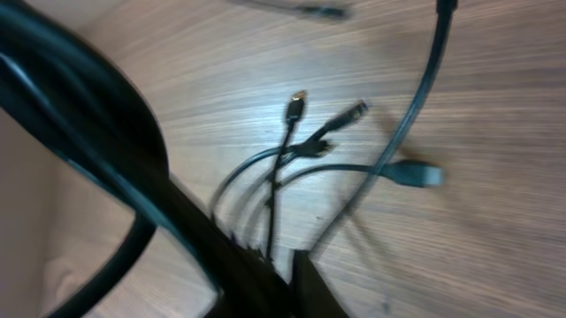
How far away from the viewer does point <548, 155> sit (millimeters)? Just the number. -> 186
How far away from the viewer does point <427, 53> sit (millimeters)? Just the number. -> 234
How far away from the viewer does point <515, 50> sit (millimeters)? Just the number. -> 200
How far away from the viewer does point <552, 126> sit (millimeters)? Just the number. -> 186
